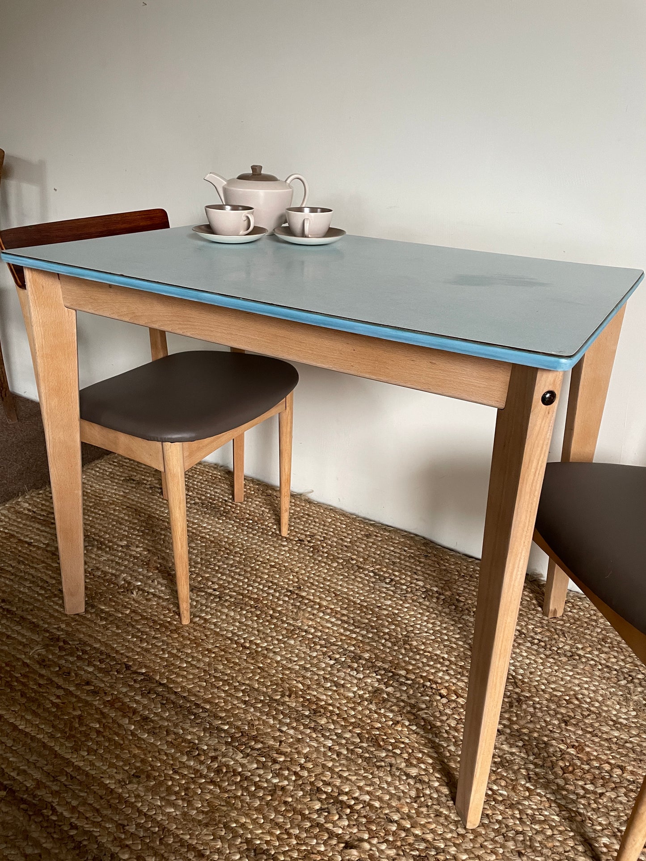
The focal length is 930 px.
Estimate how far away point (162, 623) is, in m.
1.913
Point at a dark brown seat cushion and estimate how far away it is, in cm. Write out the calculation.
Pixel: (188, 395)
Endpoints: (82, 411), (297, 380)
Apparent size = sqrt((297 - 82)**2 + (411 - 380)**2) = 217 px
Real size ~ 43.9 cm
Depth = focal length * real size / apparent size = 930 * 43.9 / 217 = 188.1 cm
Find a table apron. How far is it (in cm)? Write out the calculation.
Pixel: (300, 340)
Endpoints: (62, 288), (506, 388)
Apparent size = sqrt((506 - 62)**2 + (388 - 288)**2) = 455 px
Real size ~ 70.8 cm
Depth = focal length * real size / apparent size = 930 * 70.8 / 455 = 144.7 cm
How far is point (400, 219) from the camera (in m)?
2.024
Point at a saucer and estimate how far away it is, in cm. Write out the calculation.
Pixel: (229, 238)
Endpoints: (196, 233), (265, 235)
Apparent size = sqrt((265 - 196)**2 + (235 - 233)**2) = 69 px
Real size ~ 13.8 cm
Depth = focal length * real size / apparent size = 930 * 13.8 / 69 = 186.0 cm
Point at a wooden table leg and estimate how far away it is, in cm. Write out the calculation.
Pixel: (504, 565)
Endpoints: (466, 823), (535, 368)
Apparent size = sqrt((535 - 466)**2 + (823 - 368)**2) = 460 px
Real size ~ 67.8 cm
Depth = focal length * real size / apparent size = 930 * 67.8 / 460 = 137.1 cm
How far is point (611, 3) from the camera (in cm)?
170.3
